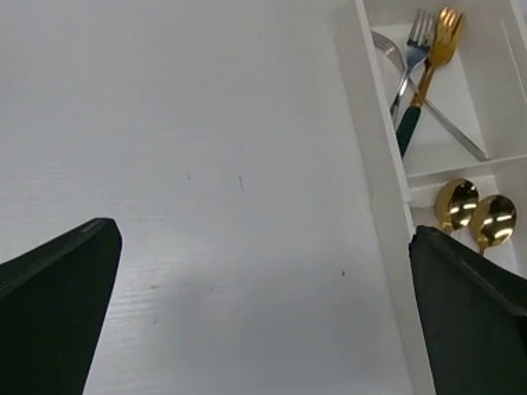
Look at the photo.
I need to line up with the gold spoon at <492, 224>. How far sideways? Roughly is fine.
183 mm right.
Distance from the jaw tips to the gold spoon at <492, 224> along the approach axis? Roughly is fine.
~182 mm.
